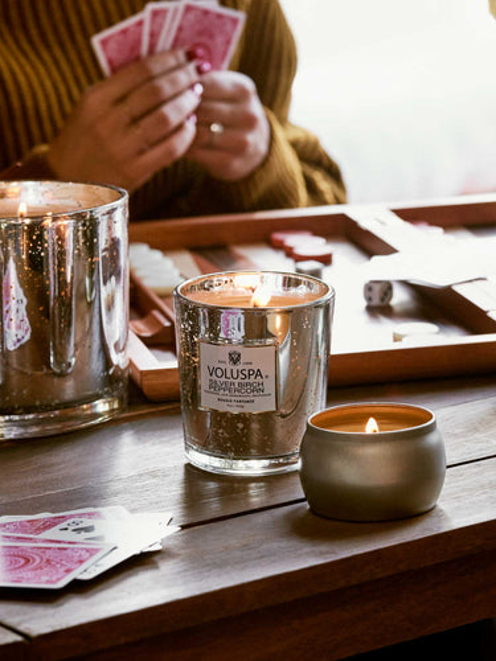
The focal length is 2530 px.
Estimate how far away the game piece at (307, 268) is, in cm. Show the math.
Endpoints: (294, 263), (323, 271)
Physical size ≈ 2.1 cm
Size in the image = √((323 − 294)² + (271 − 263)²) = 30 px
Depth = focal length × physical size / size in the image = 2530 × 2.1 / 30 = 177.1 cm
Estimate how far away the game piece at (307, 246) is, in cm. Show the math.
Endpoints: (283, 248), (326, 241)
Physical size ≈ 3.2 cm
Size in the image = √((326 − 283)² + (248 − 241)²) = 44 px
Depth = focal length × physical size / size in the image = 2530 × 3.2 / 44 = 184.0 cm
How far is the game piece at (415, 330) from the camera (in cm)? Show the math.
Endpoints: (392, 335), (438, 326)
Physical size ≈ 3.0 cm
Size in the image = √((438 − 392)² + (335 − 326)²) = 47 px
Depth = focal length × physical size / size in the image = 2530 × 3.0 / 47 = 161.5 cm
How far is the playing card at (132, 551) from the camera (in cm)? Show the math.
Endpoints: (81, 573), (177, 531)
Physical size ≈ 5.4 cm
Size in the image = √((177 − 81)² + (573 − 531)²) = 105 px
Depth = focal length × physical size / size in the image = 2530 × 5.4 / 105 = 130.1 cm
